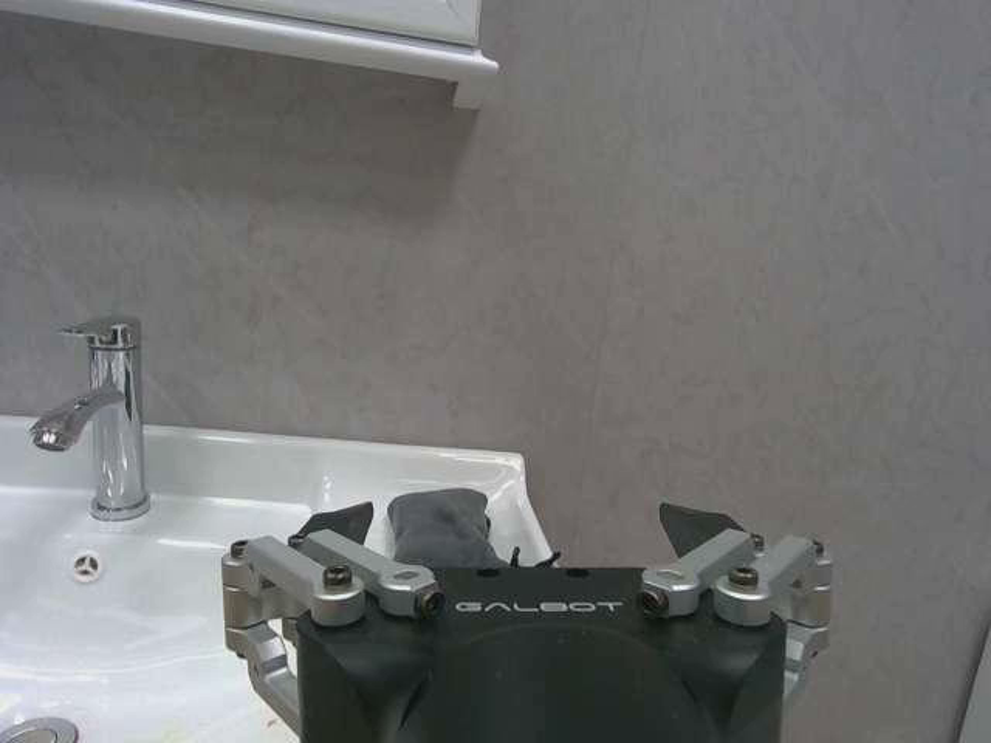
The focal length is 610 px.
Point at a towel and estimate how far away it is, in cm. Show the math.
Location: (440, 528)
Opposite edges: (391, 530), (490, 528)
Size in pixels = sqrt((490 - 391)^2 + (530 - 528)^2) = 99 px
Actual size: about 9.0 cm
Distance from the camera = focal length * actual size / size in pixels = 610 * 9.0 / 99 = 55.5 cm
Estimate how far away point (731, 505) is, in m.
0.748
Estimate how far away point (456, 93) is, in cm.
58.6
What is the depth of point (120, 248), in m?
0.606
